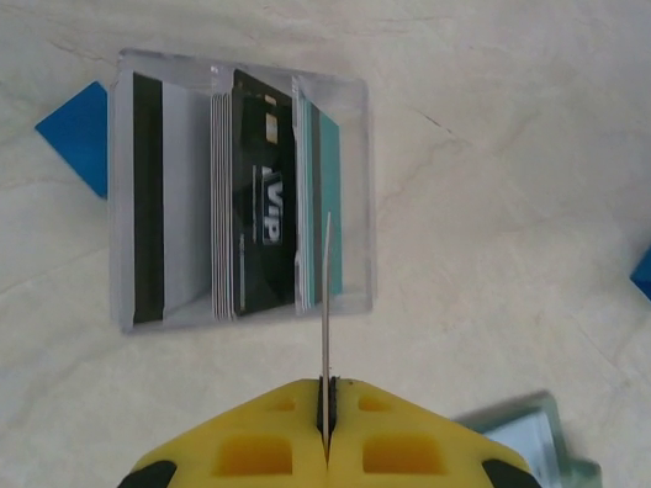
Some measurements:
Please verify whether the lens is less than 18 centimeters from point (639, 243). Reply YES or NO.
NO
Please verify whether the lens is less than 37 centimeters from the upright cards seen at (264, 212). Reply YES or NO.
YES
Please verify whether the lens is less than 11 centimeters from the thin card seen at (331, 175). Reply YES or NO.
NO
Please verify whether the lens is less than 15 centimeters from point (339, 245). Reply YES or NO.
NO
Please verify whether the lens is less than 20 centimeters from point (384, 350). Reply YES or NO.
NO
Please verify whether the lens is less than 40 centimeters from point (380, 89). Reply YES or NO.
YES
